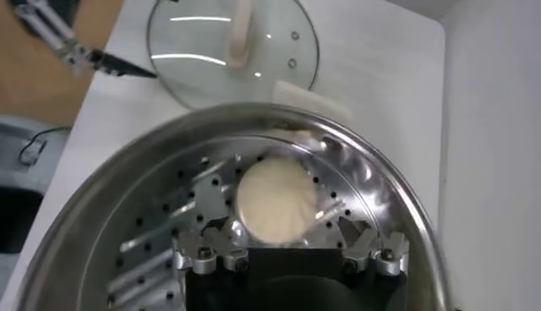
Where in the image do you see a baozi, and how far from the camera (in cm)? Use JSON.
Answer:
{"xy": [275, 202], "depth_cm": 23.6}

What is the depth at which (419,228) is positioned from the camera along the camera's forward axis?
221mm

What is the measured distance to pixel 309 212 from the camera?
0.241 metres

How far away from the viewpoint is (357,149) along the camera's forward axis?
0.741 feet

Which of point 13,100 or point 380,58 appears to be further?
point 13,100

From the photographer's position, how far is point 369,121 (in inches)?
19.11

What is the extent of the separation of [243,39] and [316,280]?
0.345 m

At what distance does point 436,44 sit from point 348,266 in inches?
22.93

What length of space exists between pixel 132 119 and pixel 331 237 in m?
0.324

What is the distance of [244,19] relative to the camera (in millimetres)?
388

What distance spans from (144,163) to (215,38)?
309mm

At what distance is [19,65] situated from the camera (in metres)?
1.077

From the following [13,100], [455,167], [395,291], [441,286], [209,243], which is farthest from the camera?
[13,100]

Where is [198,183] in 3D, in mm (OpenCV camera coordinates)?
(-72, 26, 262)

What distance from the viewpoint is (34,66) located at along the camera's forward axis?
1087mm

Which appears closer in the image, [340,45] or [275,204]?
[275,204]

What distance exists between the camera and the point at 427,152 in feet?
1.638

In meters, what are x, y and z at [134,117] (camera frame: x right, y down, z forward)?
(-0.204, -0.057, 0.405)
